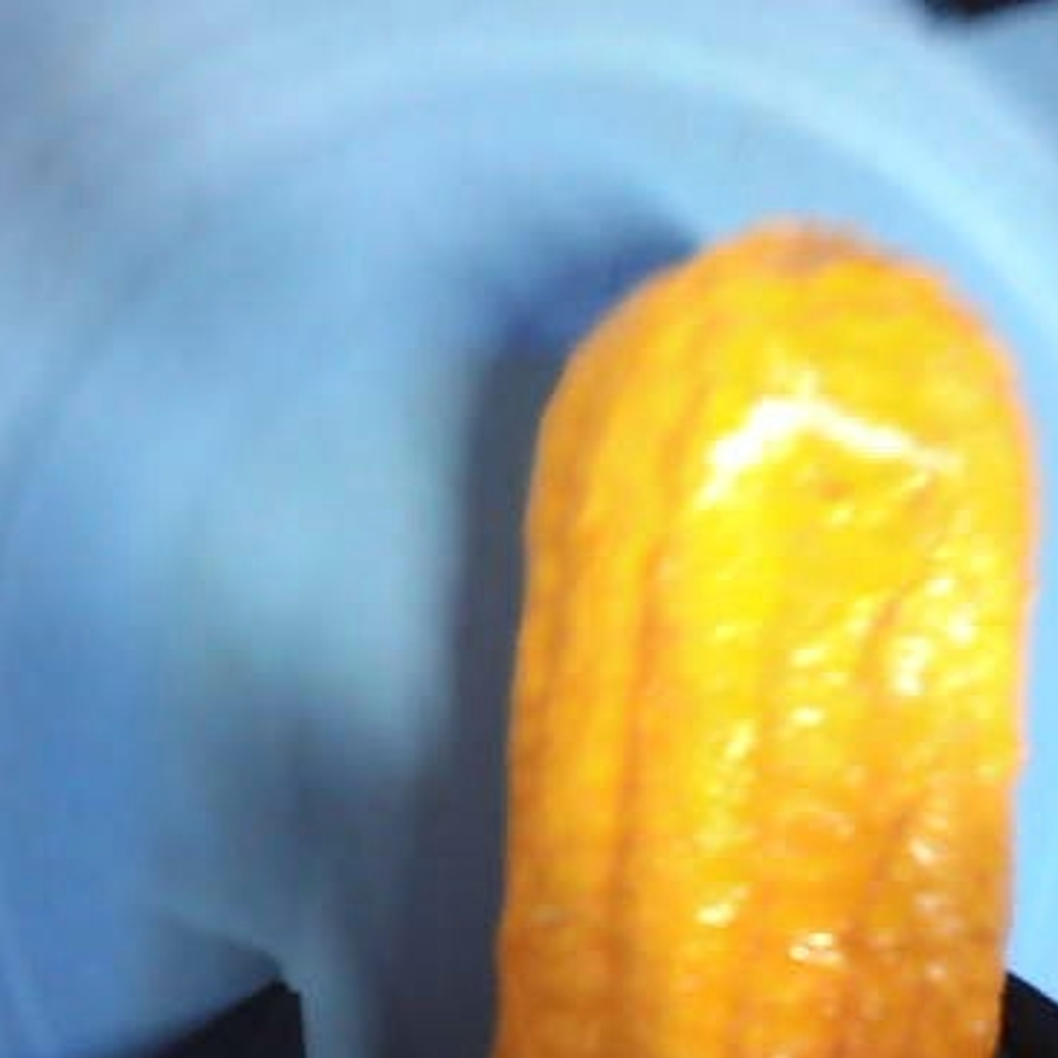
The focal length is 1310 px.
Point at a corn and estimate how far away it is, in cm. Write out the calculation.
Pixel: (755, 873)
Edges: (507, 800), (1013, 833)
Apparent span = √((1013 - 507)² + (833 - 800)²) = 507 px
Actual span ≈ 4.4 cm
Depth = focal length · actual span / apparent span = 1310 · 4.4 / 507 = 11.4 cm
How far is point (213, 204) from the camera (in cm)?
12.9
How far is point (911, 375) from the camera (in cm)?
11.1
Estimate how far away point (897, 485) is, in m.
0.11
